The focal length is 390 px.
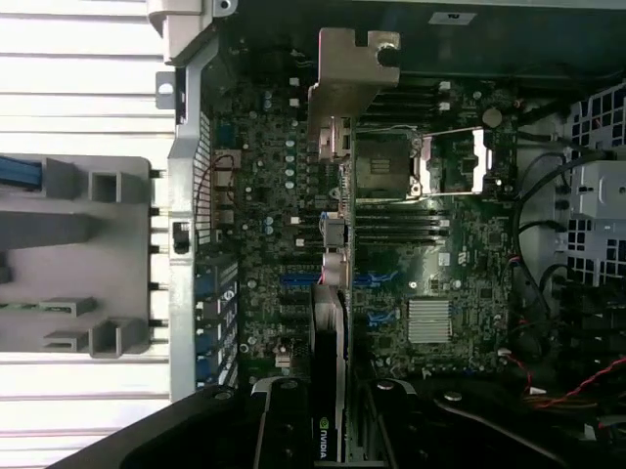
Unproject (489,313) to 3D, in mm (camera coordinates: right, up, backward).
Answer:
(186, -78, -401)

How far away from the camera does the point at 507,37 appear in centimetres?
29.9

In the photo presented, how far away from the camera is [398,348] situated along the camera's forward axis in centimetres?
40.0

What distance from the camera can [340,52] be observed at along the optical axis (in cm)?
11.2

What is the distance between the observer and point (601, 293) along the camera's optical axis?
12.69 inches

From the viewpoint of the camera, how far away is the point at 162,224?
1.330ft

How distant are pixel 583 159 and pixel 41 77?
527 mm

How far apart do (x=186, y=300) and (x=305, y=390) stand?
157mm

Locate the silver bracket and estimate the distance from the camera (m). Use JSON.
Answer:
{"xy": [349, 78], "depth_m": 0.112}

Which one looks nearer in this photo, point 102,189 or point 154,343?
point 102,189

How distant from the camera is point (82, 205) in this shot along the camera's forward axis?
15.62 inches

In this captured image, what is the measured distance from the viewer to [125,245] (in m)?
0.40

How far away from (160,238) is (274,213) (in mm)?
126

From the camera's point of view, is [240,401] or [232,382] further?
[232,382]

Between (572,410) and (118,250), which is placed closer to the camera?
(572,410)

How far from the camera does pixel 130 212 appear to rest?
1.308ft

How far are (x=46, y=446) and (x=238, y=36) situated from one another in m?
0.46

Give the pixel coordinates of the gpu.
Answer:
[333, 302]

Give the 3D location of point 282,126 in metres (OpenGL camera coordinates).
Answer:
(-0.030, 0.113, -0.385)
